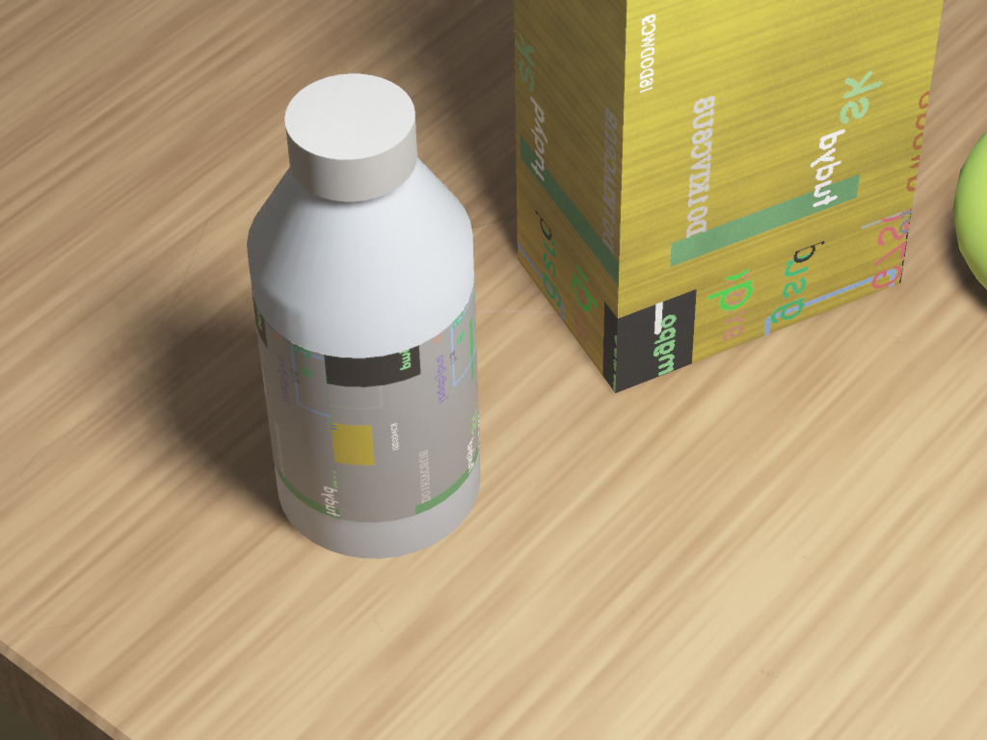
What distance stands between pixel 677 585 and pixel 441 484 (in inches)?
2.61

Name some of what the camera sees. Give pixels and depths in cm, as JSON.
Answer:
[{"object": "bottle", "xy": [366, 327], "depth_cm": 56.6}]

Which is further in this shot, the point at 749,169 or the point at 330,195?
the point at 749,169

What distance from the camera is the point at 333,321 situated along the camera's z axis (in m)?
0.565

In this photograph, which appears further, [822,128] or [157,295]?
[157,295]

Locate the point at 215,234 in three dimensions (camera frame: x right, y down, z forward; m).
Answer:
(-0.083, -0.040, 0.715)

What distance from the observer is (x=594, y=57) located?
59.7 cm

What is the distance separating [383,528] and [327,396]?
0.167ft

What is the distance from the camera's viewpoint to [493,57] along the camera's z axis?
0.768m

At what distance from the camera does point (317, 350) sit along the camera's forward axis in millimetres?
575

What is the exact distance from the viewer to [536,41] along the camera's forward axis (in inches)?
24.80

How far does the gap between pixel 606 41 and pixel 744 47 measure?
0.036 m

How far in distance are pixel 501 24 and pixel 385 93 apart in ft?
0.744

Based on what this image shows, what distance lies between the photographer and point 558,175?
0.649 metres

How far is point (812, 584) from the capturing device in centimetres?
62.2

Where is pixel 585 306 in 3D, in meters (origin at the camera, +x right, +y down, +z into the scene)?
(0.025, -0.017, 0.665)

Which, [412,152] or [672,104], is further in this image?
[672,104]

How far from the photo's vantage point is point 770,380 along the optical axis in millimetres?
671
